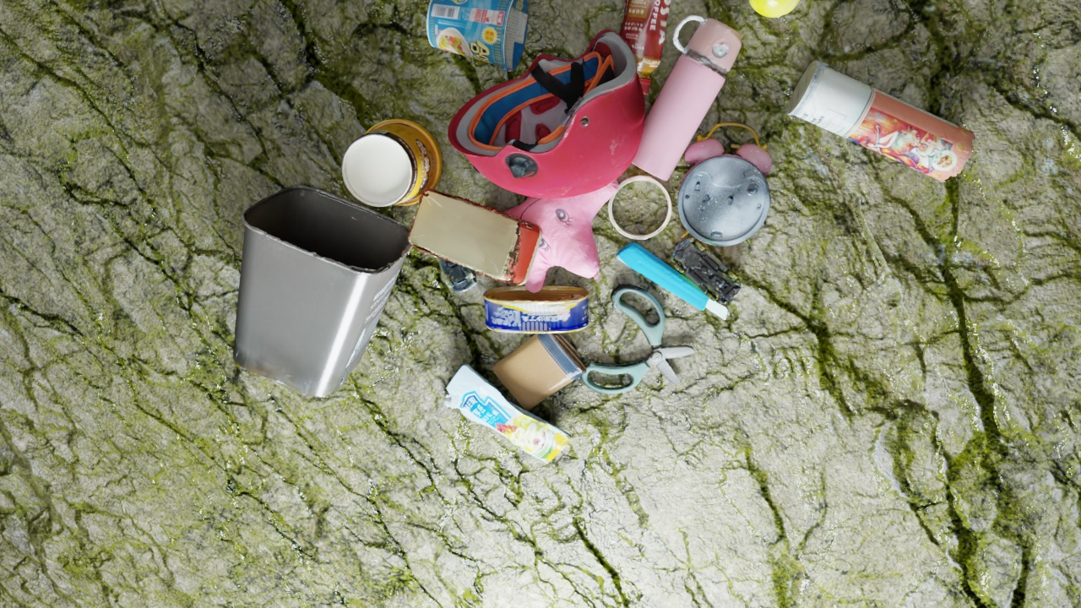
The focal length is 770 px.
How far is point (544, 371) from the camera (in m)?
1.109
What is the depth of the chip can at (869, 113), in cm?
96.2
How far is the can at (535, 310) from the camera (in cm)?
108.2
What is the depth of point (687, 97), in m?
0.948
